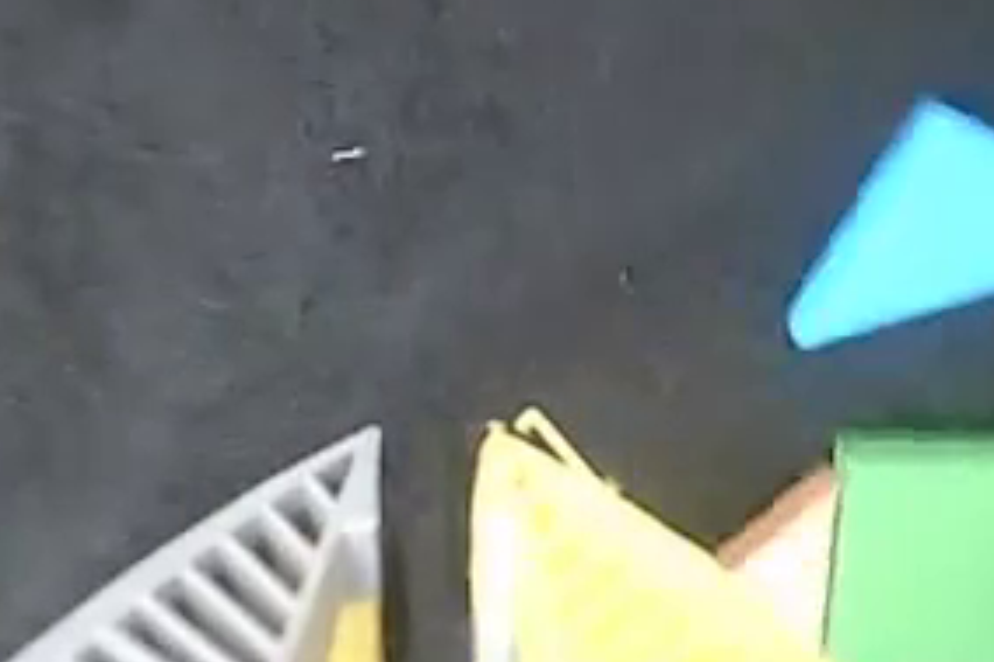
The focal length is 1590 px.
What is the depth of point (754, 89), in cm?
19.3
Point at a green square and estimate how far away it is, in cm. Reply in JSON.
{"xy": [967, 555], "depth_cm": 20.9}
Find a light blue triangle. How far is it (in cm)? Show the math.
Location: (967, 229)
Edges: (925, 98), (984, 300)
Size in pixels = √((984 - 925)² + (300 - 98)²) = 210 px
Physical size ≈ 2.6 cm
Distance = focal length · physical size / size in pixels = 1590 · 2.6 / 210 = 19.7 cm
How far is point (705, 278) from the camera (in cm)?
20.2
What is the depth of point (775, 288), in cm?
20.2
